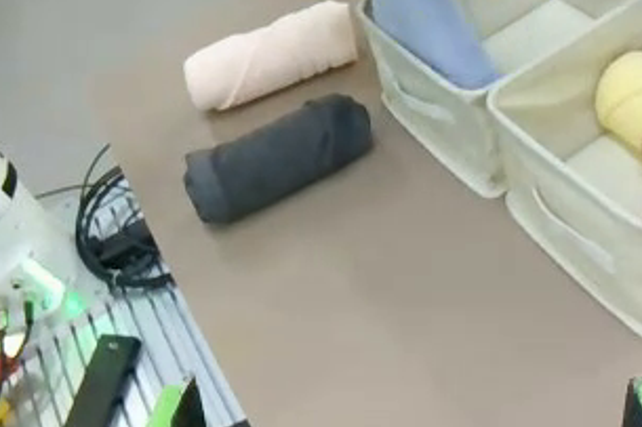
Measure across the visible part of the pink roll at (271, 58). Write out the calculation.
Physical size ~ 7.8 cm
Endpoints: (260, 27), (282, 86)
Size in the image = sqrt((282 - 260)**2 + (86 - 27)**2) = 63 px
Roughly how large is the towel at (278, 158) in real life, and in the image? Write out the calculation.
Physical size ~ 20.8 cm
Endpoints: (189, 198), (369, 119)
Size in the image = sqrt((369 - 189)**2 + (198 - 119)**2) = 197 px
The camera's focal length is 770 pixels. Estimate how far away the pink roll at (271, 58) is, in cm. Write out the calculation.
Depth = focal length * physical size / size in the image = 770 * 7.8 / 63 = 95.3 cm
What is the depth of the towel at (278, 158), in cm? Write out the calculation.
Depth = focal length * physical size / size in the image = 770 * 20.8 / 197 = 81.3 cm
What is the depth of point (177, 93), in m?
1.01
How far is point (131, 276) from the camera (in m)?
0.99
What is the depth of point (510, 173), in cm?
68.3
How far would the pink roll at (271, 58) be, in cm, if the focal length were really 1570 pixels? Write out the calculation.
Depth = focal length * physical size / size in the image = 1570 * 7.8 / 63 = 194.4 cm
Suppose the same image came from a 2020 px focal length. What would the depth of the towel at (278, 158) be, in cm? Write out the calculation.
Depth = focal length * physical size / size in the image = 2020 * 20.8 / 197 = 213.3 cm
